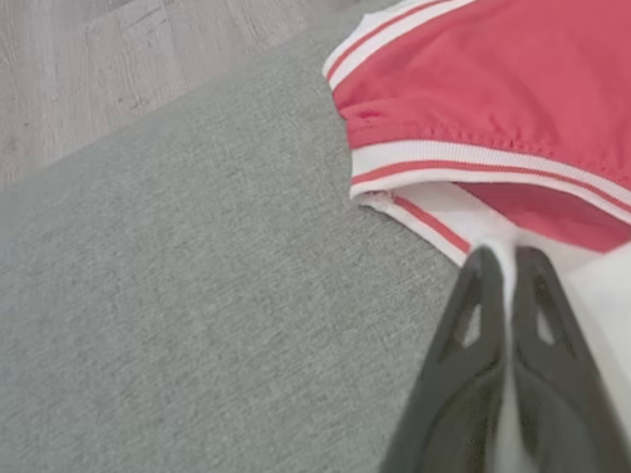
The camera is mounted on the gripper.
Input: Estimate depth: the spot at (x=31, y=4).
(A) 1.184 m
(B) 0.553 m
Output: A
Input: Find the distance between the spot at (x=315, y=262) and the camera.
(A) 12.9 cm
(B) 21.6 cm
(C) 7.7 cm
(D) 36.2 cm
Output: B
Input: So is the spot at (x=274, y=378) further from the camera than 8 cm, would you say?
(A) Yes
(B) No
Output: A
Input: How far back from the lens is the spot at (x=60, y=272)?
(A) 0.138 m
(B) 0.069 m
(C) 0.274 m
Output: C
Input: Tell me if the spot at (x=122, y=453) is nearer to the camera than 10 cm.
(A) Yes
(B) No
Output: B
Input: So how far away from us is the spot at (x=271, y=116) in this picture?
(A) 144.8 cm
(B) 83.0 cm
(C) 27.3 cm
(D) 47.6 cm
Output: C
